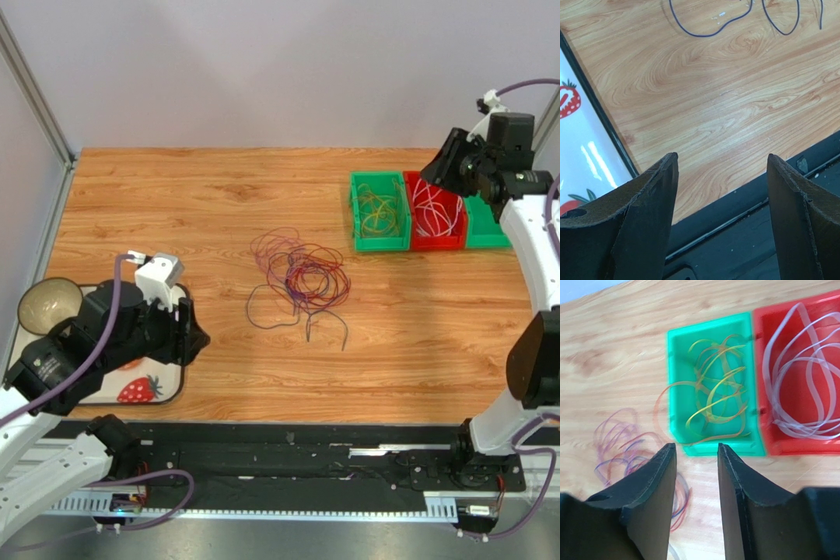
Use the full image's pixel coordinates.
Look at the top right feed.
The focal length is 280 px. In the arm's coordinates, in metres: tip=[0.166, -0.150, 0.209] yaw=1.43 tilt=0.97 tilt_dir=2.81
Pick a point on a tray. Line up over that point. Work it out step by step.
Tray: at (595, 146)
Going straight down, the gripper lands at: (679, 150)
Offset right in the picture ≈ -0.094 m
Offset up in the picture ≈ 0.004 m
Picture right, in the arm's axes = (cos(yaw), sin(yaw)) = (cos(1.43), sin(1.43)) = (0.140, 0.990)
Picture up, in the arm's axes = (-sin(yaw), cos(yaw)) = (-0.990, 0.140)
Move = offset right * picture right + offset up * picture up = -0.094 * (0.140, 0.990) + 0.004 * (-0.990, 0.140) = (-0.017, -0.092) m
New position = tip + move = (0.166, -0.150) + (-0.017, -0.092) = (0.149, -0.242) m
Distance to move = sqrt((-0.017)^2 + (-0.092)^2) = 0.094 m
Lined up before the move (within 0.02 m)? 0.094 >= 0.02, so no
